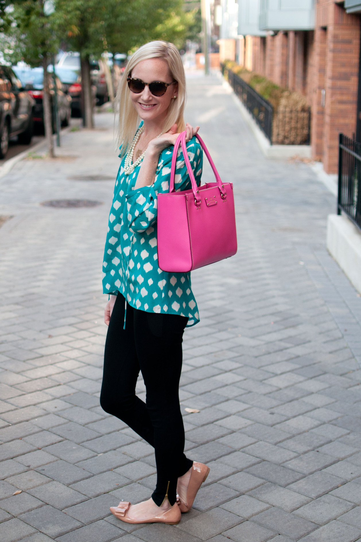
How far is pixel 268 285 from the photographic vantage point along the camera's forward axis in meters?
6.50

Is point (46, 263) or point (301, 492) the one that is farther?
point (46, 263)

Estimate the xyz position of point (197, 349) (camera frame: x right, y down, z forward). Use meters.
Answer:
(0.13, 0.60, 4.93)

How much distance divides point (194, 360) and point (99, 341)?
823 mm

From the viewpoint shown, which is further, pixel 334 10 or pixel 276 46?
pixel 276 46

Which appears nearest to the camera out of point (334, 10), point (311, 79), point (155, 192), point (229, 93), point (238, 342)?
point (155, 192)

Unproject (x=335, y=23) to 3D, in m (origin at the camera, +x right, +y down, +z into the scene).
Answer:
(2.93, -4.68, 12.20)

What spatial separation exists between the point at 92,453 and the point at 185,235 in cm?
162

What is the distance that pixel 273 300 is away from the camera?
6059mm

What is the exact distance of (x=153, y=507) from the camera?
2844mm

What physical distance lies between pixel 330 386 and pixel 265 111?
1377 cm

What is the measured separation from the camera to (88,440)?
3584mm

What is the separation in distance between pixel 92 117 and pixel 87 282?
14899 mm

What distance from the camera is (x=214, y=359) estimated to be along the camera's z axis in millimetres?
4727

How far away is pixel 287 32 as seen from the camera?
2075 cm

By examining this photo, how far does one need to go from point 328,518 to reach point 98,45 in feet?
57.5

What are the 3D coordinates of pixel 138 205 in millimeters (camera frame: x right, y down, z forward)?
(-159, -246, 2439)

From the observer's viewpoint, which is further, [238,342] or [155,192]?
[238,342]

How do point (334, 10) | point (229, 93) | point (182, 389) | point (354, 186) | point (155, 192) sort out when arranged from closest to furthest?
1. point (155, 192)
2. point (182, 389)
3. point (354, 186)
4. point (334, 10)
5. point (229, 93)

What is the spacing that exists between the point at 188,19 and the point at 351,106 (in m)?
41.8

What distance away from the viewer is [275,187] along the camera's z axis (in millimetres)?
11906

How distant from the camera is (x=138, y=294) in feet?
8.30

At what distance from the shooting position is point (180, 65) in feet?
8.47
